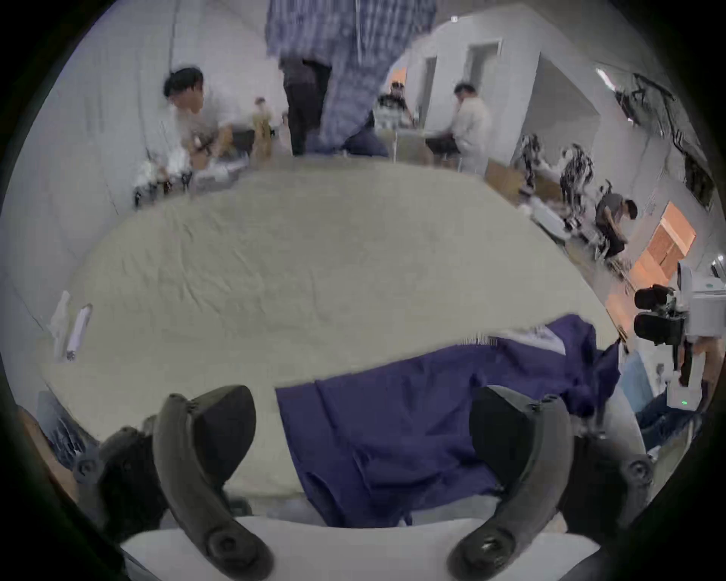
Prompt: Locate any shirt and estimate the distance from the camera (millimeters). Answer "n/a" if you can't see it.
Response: (394, 424), 222 millimetres

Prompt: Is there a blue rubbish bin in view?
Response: No.

